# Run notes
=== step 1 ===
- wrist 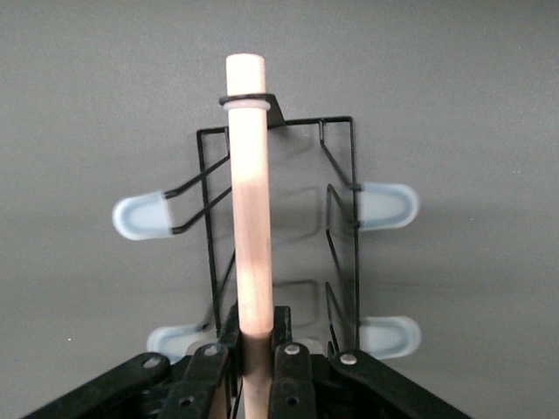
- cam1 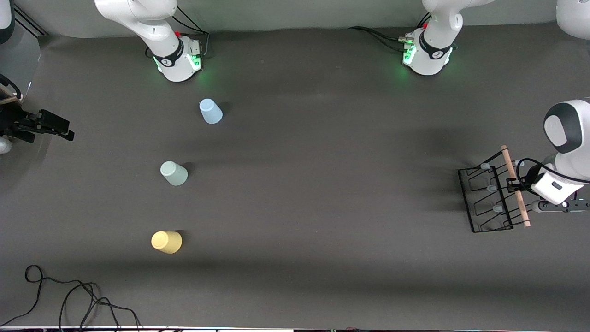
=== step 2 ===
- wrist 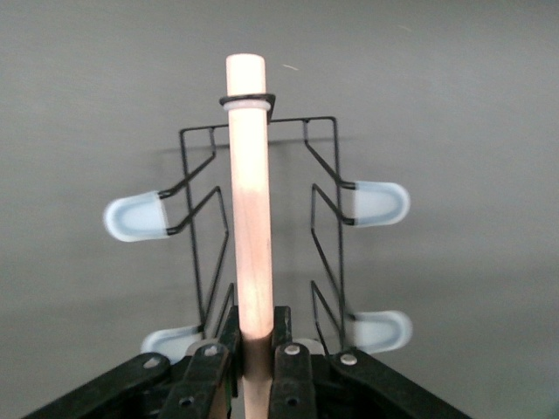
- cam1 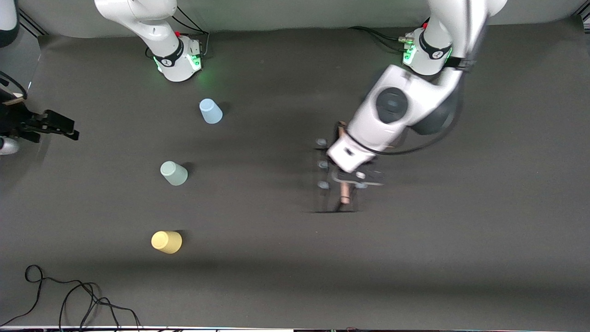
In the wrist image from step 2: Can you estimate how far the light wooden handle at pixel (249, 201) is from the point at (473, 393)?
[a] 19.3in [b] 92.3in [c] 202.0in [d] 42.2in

a

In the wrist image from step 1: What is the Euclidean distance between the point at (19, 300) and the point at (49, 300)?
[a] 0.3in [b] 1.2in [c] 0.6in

b

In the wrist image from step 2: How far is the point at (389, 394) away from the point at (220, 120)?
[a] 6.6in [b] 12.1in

b

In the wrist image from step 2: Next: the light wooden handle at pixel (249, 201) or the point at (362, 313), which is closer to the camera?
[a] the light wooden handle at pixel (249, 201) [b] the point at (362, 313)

a

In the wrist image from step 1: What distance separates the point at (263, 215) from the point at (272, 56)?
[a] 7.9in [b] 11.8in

a

